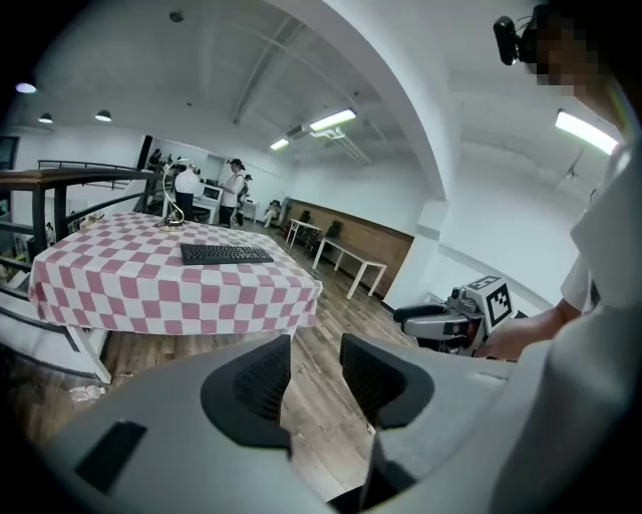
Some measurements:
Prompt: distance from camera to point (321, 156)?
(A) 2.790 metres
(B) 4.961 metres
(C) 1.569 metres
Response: (B)

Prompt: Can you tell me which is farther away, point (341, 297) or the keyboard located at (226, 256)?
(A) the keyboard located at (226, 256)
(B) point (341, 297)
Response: (B)

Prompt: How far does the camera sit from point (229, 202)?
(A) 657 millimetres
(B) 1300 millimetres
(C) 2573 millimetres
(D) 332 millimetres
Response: (C)

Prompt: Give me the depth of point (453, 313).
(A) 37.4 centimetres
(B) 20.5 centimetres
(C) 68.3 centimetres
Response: (B)

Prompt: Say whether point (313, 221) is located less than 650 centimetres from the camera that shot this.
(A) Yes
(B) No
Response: (A)

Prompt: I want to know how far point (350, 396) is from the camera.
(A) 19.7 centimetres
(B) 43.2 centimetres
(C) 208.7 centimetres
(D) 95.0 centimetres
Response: (D)

